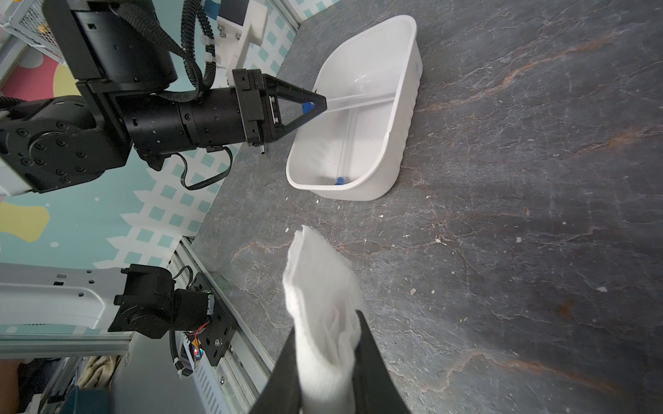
From where the camera is, is the spot at pixel (100, 34) the more distant one compared to the spot at pixel (574, 387)? Reply YES or NO. -> YES
Am I right that the spot at pixel (414, 181) is closer to the camera than the spot at pixel (395, 344), or not? Reply YES or NO. -> NO
Could you estimate how far the spot at pixel (247, 264) is from the camera in meters? No need to be exact. -> About 0.43 meters
What's the as-the-crow-flies distance from the spot at pixel (90, 35) to the spot at pixel (247, 264) in meters? No need to be exact. -> About 0.34 meters
Guess how far the spot at pixel (90, 35) is from the lens. Measure in meters. No need to be exact. -> About 0.18 meters
From where this photo was taken, how far away is the spot at pixel (458, 260) in meters? No need to be exact. -> About 0.22 meters
Any idea how far the spot at pixel (100, 34) is from the spot at pixel (414, 181) in meters? No need to be exact. -> About 0.32 meters
